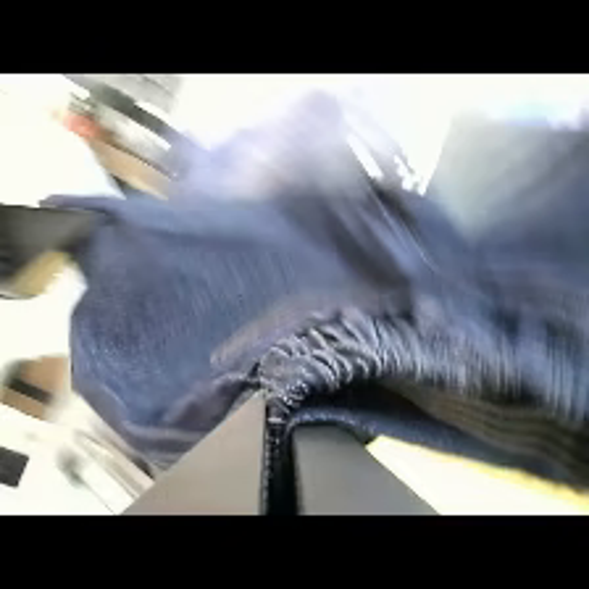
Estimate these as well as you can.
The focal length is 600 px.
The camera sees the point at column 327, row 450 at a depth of 5 inches.
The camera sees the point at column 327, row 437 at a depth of 5 inches.
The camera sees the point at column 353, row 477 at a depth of 4 inches.
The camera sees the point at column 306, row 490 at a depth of 4 inches.
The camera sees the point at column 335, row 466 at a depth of 5 inches.
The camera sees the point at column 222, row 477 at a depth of 4 inches.
